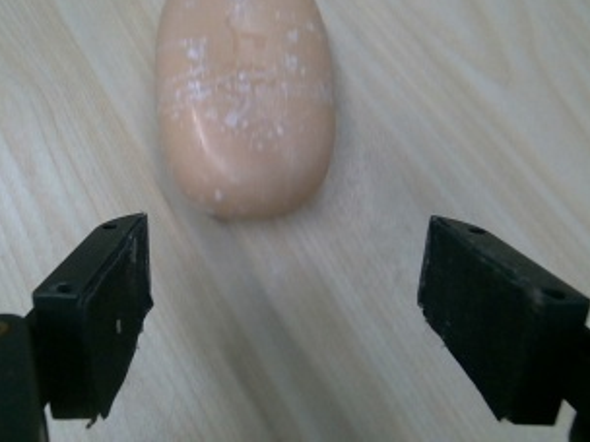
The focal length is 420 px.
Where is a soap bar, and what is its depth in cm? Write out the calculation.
Position in the image: (243, 51)
Opposite edges: (158, 97), (332, 97)
Span in pixels = 332 − 158 = 174 px
Real span ≈ 5.5 cm
Distance = focal length × real span ÷ span in pixels = 420 × 5.5 ÷ 174 = 13.3 cm
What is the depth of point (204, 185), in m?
0.126
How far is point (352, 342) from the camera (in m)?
0.137
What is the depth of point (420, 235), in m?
0.143
